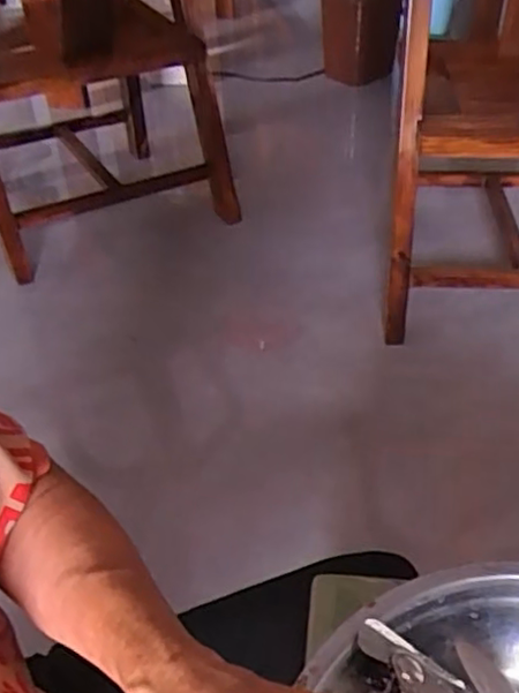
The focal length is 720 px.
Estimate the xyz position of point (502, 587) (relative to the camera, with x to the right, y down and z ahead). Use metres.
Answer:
(0.132, 0.131, 0.376)

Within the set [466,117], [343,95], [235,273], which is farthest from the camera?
[343,95]

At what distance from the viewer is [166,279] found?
154.9 centimetres

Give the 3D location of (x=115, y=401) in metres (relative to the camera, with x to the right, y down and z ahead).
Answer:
(-0.274, 0.108, 1.393)

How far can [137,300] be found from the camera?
150.5 cm

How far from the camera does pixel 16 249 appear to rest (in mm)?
1508

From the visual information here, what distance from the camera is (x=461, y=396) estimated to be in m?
1.289

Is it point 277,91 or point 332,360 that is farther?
point 277,91

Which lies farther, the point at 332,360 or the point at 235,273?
the point at 235,273

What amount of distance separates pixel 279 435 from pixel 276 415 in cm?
4.1

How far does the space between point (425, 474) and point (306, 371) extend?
32.7cm

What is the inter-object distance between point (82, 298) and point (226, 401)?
1.410 ft

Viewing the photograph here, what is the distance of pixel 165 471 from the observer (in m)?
1.309

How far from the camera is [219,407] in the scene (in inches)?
52.91

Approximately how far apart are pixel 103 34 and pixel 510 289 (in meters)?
0.899

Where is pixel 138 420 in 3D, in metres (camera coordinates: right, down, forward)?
(-0.227, 0.142, 1.370)

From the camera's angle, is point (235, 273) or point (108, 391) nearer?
point (108, 391)

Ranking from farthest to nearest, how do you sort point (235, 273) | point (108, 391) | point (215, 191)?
1. point (215, 191)
2. point (235, 273)
3. point (108, 391)

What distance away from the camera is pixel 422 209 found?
5.566 feet

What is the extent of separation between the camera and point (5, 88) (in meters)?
1.399

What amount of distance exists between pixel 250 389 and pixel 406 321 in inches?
12.68

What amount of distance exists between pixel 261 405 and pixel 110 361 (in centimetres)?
32.5

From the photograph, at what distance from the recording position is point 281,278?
4.996 feet
